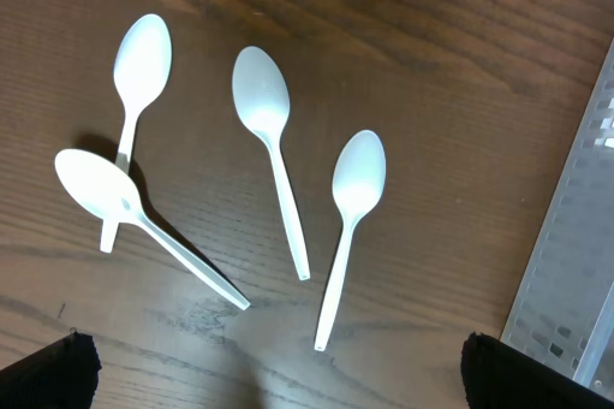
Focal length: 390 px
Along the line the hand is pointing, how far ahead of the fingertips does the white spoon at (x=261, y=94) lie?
Counting only the direction the gripper points, the white spoon at (x=261, y=94) is ahead of the jaw tips by 0.205 m.

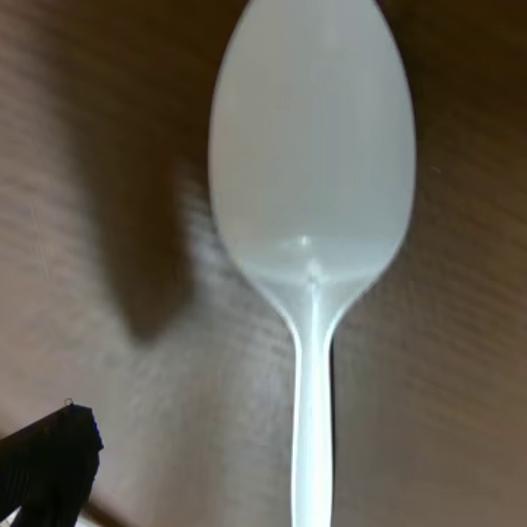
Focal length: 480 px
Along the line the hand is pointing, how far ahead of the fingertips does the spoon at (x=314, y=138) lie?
Counting only the direction the gripper points, the spoon at (x=314, y=138) is ahead of the jaw tips by 0.011 m.

